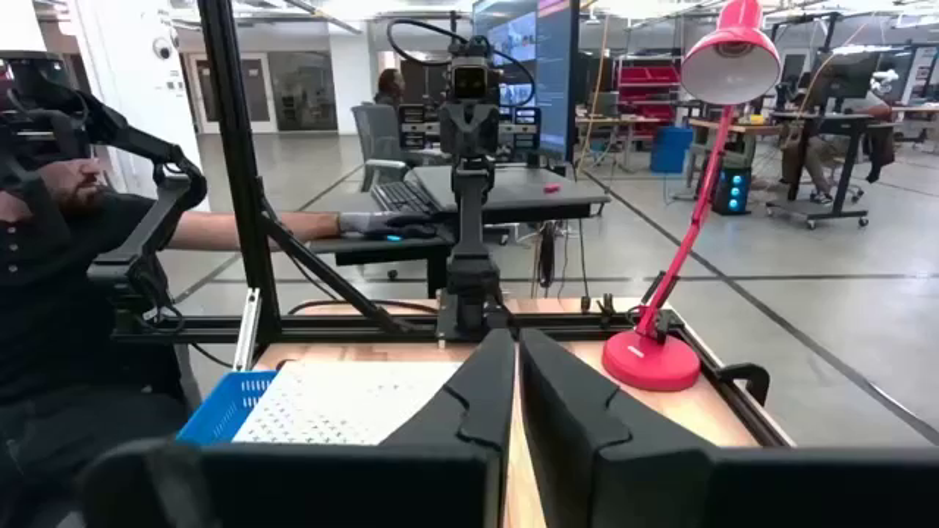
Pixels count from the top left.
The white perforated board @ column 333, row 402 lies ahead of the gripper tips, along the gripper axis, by 30cm.
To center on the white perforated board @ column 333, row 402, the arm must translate left.
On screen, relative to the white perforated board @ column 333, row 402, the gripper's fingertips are higher.
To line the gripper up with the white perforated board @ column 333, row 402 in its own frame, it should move 15cm left and 24cm down.
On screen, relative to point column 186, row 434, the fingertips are higher.
